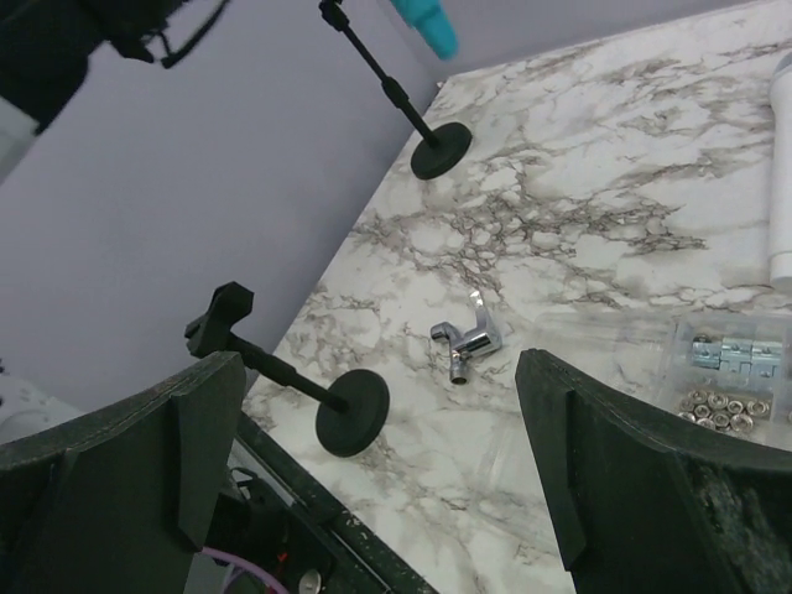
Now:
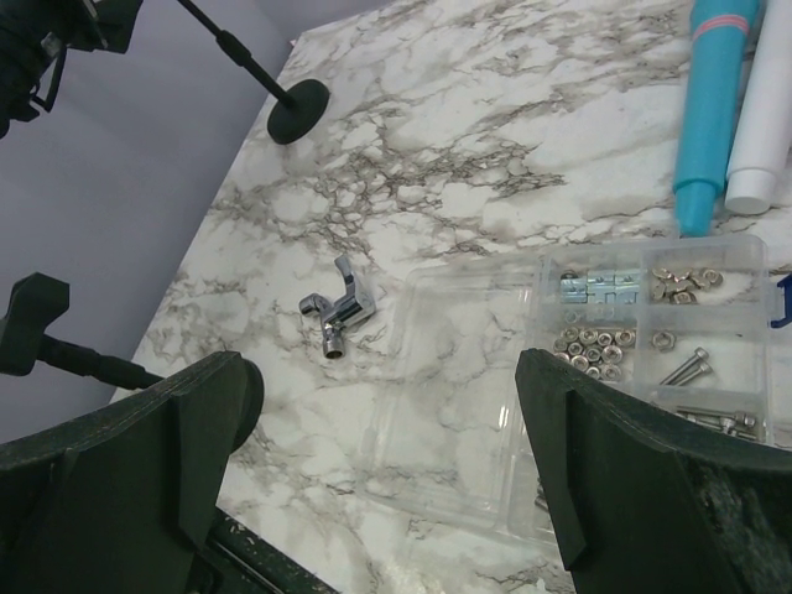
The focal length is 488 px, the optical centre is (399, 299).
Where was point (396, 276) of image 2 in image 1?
[525, 316]
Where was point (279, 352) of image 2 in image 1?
[405, 370]
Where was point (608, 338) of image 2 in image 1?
[739, 406]
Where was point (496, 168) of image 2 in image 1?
[634, 225]
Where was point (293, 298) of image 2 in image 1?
[424, 323]
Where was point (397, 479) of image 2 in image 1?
[510, 505]
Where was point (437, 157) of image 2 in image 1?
[574, 208]
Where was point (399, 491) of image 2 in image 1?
[510, 516]
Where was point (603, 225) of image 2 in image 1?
[744, 294]
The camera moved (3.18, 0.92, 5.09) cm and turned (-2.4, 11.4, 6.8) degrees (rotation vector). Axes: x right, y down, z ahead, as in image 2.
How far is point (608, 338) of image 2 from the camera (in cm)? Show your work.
Same point in image 1: (739, 406)
Lens distortion: small
Without the rotation = (739, 406) rotated by (2.4, -11.4, -6.8) degrees = (617, 344)
Shift in x = 617 - 608 = 9 px, too small to triangulate
Depth ≈ 34.2 cm
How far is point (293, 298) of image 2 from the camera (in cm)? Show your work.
Same point in image 1: (424, 323)
Lens distortion: small
Without the rotation = (424, 323) rotated by (2.4, -11.4, -6.8) degrees = (328, 305)
Shift in x = 328 - 293 = 35 px
Pixels from centre = 328 - 399 = -71 px
Depth = (focal length · move right - pixels from centre · move ahead) / shift = (488 · 3.18 - (-71) · 5.09) / 35 = (1551.84 - (-361.39)) / 35 = 1913.23 / 35 = 54.7 cm
